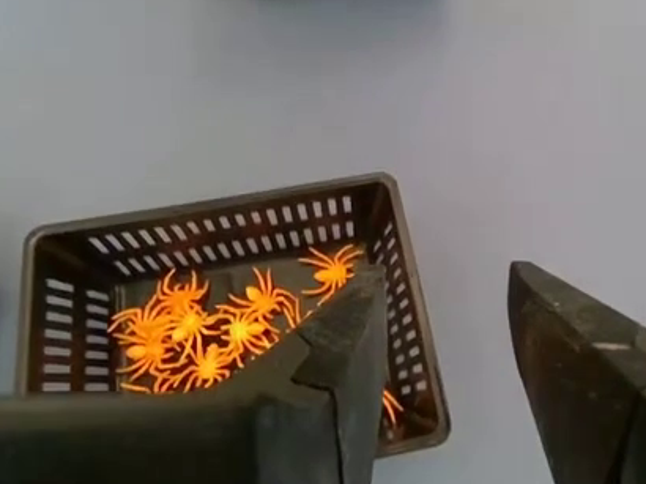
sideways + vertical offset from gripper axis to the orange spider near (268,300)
left by 2.8 inches, down by 2.9 inches
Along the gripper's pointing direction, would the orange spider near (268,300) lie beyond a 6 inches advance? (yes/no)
no
